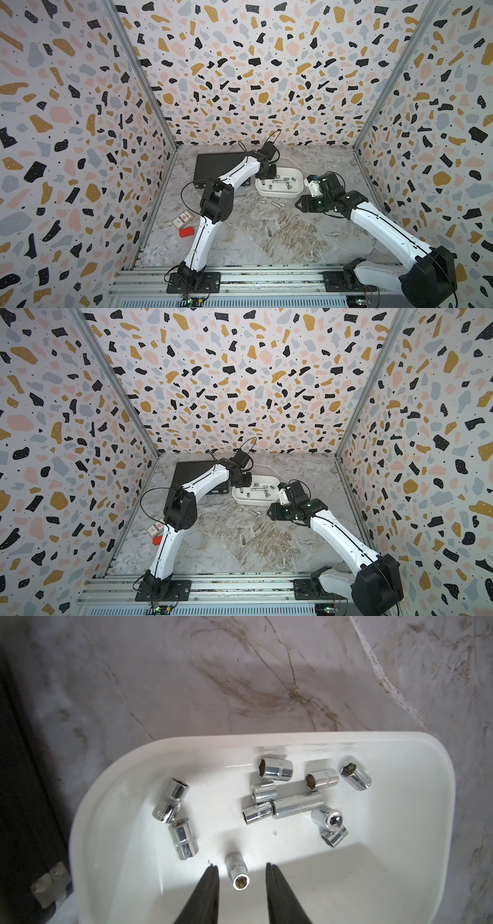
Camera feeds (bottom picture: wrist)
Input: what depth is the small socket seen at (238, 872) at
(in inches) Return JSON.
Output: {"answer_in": 5.2}
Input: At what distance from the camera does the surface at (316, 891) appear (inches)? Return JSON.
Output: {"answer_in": 7.1}
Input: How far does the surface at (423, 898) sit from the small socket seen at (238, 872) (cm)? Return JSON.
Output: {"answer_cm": 15.5}
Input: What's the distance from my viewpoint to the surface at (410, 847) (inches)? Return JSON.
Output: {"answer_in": 5.9}
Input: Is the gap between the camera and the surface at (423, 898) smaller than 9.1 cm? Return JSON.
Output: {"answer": false}
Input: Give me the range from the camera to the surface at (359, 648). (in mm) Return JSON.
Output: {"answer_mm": 165}
